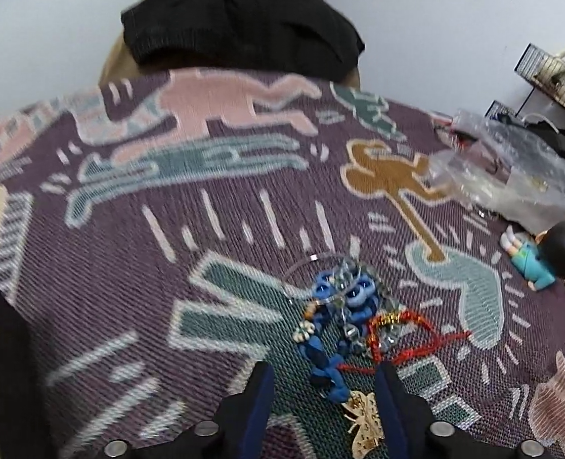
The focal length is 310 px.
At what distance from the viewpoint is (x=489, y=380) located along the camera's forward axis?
17.2cm

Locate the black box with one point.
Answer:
(1,342)

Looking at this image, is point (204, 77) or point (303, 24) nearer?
point (204, 77)

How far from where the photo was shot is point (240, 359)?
0.16 meters

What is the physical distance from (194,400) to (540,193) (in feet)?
1.34

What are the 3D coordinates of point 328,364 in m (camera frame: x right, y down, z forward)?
(0.024, 0.072, 0.155)

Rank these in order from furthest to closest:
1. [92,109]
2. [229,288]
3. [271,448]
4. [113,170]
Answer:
[92,109]
[113,170]
[229,288]
[271,448]

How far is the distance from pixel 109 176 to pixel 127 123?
0.335 ft

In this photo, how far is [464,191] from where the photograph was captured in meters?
0.29

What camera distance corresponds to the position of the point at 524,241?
29.3 centimetres

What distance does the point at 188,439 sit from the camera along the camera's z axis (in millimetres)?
66

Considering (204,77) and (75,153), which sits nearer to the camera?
(75,153)

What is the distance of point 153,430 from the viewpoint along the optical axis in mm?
121

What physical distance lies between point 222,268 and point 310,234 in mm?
74

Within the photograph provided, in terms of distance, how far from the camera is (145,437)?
0.12 metres

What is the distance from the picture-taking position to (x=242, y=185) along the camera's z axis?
0.26 meters

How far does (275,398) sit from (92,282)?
135 millimetres

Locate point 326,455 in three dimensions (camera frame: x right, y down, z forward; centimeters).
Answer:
(2.0, 11.4, 12.7)
